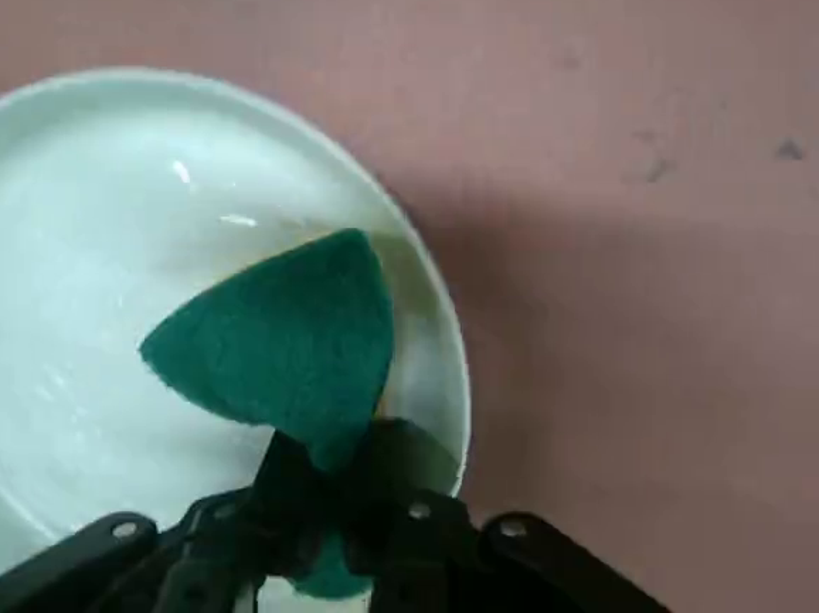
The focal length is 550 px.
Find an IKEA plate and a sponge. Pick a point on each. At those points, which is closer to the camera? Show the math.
IKEA plate: pixel (46, 300), depth ≈ 17.3 cm
Sponge: pixel (289, 337), depth ≈ 12.9 cm
Depths: 12.9 < 17.3
Closer to the camera: sponge
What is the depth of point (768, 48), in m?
0.136
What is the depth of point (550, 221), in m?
0.151
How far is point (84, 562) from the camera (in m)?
0.086
